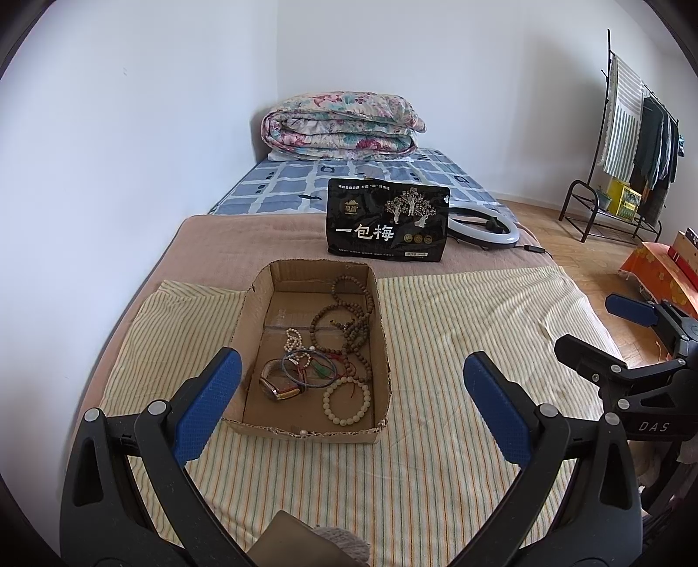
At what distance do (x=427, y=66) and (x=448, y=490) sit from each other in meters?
1.852

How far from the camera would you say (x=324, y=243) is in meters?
0.572

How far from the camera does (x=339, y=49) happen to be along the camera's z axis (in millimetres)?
1163

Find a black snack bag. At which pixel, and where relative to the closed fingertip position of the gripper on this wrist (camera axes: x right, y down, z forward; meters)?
(387, 225), offset (0.071, -0.130, 0.376)

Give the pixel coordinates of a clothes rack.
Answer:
[628,144]

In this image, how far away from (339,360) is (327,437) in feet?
0.420

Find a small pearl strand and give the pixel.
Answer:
[293, 340]

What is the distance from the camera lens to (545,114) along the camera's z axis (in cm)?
130.4

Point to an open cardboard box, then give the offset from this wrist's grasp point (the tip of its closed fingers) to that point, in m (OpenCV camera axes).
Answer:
(250, 314), offset (-0.136, 0.019, 0.217)

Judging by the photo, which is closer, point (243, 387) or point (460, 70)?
point (243, 387)

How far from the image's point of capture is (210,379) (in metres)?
0.083

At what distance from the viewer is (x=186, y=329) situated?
1.164ft

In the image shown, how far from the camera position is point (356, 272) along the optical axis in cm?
41.6

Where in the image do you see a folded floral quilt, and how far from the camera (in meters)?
(340, 127), 1.070 meters

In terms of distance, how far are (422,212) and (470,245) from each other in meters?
0.185

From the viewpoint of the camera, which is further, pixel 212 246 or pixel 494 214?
pixel 494 214

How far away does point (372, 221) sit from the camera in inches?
19.87

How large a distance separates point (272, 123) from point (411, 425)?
1184 mm

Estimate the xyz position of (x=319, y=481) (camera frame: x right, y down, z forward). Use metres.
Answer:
(-0.033, 0.217, 0.220)

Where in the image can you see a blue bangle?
(307, 369)

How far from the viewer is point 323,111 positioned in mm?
995

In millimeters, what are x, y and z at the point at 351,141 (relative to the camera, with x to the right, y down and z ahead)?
(7, -605, 1110)

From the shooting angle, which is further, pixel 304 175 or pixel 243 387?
pixel 304 175
